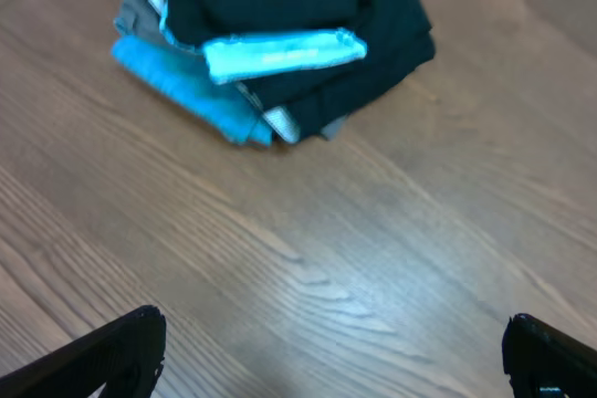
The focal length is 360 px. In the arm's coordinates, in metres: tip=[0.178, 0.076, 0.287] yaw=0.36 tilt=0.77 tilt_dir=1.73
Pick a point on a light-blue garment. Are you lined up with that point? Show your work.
Light-blue garment: pixel (173, 71)
Where the gripper would land if lowered vertically: (280, 313)
Error right in the picture ≈ -0.131 m
Error up in the picture ≈ 0.246 m
Picture right, in the arm's axes = (cos(yaw), sin(yaw)) = (cos(0.36), sin(0.36)) = (0.936, 0.352)
Picture up, in the arm's axes = (-sin(yaw), cos(yaw)) = (-0.352, 0.936)
Move = error right × picture right + error up × picture up = -0.131 × (0.936, 0.352) + 0.246 × (-0.352, 0.936) = (-0.209, 0.184) m
New position = tip + move = (0.178, 0.076) + (-0.209, 0.184) = (-0.031, 0.260) m
Length of the move = √((-0.209)² + 0.184²) = 0.278 m
Lined up (within 0.02 m)? 0.278 ≥ 0.02, so no
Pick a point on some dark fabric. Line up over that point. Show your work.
Dark fabric: pixel (201, 20)
Where the gripper would land if lowered vertically: (280, 313)
Error right in the picture ≈ -0.091 m
Error up in the picture ≈ 0.252 m
Picture right, in the arm's axes = (cos(yaw), sin(yaw)) = (cos(0.36), sin(0.36)) = (0.936, 0.352)
Picture up, in the arm's axes = (-sin(yaw), cos(yaw)) = (-0.352, 0.936)
Move = error right × picture right + error up × picture up = -0.091 × (0.936, 0.352) + 0.252 × (-0.352, 0.936) = (-0.174, 0.204) m
New position = tip + move = (0.178, 0.076) + (-0.174, 0.204) = (0.004, 0.280) m
Length of the move = √((-0.174)² + 0.204²) = 0.268 m
Already lined up (within 0.02 m)? 0.268 ≥ 0.02, so no
